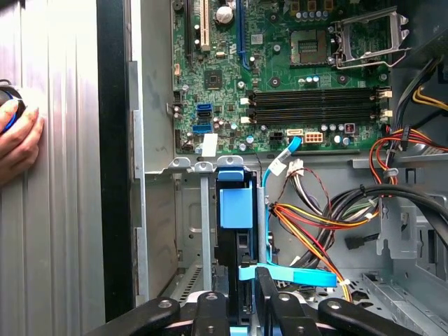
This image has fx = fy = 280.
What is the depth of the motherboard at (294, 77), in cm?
31.8
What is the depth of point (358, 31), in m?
0.31
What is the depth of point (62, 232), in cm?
36.8
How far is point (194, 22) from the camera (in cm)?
32.4
